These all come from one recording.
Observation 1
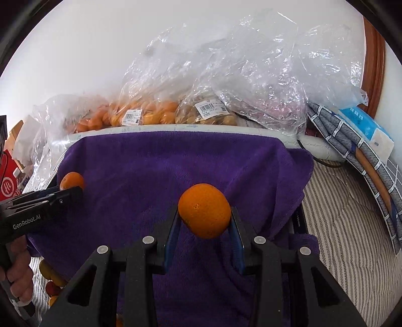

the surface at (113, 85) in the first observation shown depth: 30.1 cm
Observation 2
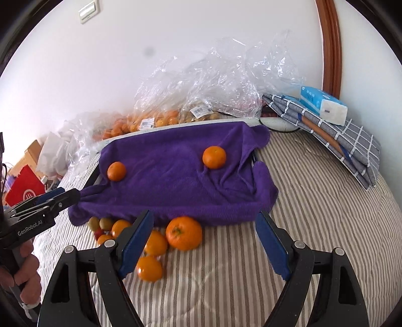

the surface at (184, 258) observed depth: 16.9 cm
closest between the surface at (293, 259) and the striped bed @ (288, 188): the surface at (293, 259)
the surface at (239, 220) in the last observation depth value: 18.3 cm
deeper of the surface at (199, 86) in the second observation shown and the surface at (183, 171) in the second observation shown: the surface at (199, 86) in the second observation shown
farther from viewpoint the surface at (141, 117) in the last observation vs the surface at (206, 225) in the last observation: the surface at (141, 117) in the last observation
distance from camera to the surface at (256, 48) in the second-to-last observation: 18.4 cm
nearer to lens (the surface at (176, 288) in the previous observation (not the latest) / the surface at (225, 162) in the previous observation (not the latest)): the surface at (176, 288) in the previous observation (not the latest)
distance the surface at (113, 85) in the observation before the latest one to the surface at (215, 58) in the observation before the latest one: 26.2 cm
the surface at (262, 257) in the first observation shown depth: 6.1 cm
